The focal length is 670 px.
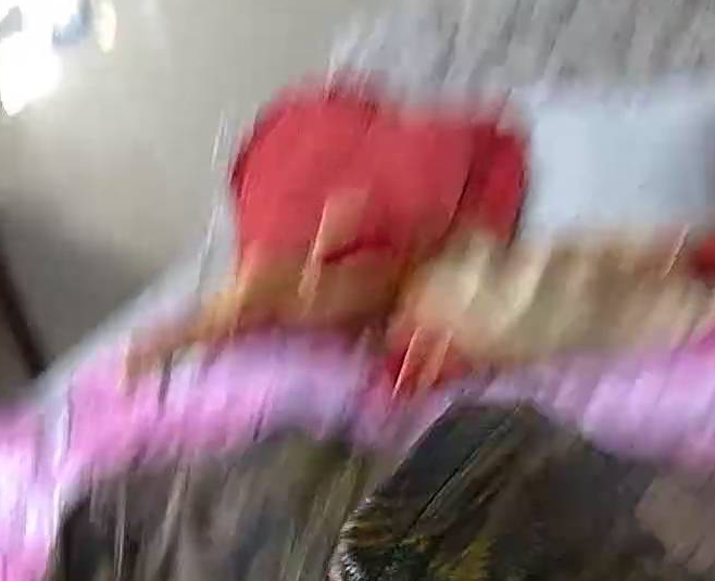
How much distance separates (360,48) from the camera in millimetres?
968

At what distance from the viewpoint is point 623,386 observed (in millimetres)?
326

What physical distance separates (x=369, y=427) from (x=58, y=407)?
27.9cm

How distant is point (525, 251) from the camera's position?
0.419 meters

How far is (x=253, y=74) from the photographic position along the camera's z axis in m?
1.345

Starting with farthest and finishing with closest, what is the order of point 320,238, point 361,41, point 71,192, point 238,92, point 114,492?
point 71,192 → point 238,92 → point 361,41 → point 320,238 → point 114,492

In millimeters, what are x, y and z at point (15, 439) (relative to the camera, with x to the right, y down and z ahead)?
(-265, 102, 461)

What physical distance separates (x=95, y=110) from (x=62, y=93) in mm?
114

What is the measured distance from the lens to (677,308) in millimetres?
381

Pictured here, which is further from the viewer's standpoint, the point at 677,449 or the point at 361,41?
the point at 361,41

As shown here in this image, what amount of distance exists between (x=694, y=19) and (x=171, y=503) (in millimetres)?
859

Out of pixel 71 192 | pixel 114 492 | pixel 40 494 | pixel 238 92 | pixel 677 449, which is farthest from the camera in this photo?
pixel 71 192

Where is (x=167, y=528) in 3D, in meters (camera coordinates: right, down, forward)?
(-0.100, 0.120, 0.321)

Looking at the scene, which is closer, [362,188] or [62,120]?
[362,188]

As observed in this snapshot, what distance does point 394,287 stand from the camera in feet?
1.473

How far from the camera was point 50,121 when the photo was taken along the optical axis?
155.8 centimetres

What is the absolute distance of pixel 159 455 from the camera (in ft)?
1.223

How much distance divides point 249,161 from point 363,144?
0.228m

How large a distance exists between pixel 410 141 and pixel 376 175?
0.191ft

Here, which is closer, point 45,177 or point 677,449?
point 677,449

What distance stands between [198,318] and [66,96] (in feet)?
4.276

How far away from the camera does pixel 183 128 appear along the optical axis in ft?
4.763

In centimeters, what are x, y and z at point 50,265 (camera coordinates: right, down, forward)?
(-85.2, -10.7, 174.9)
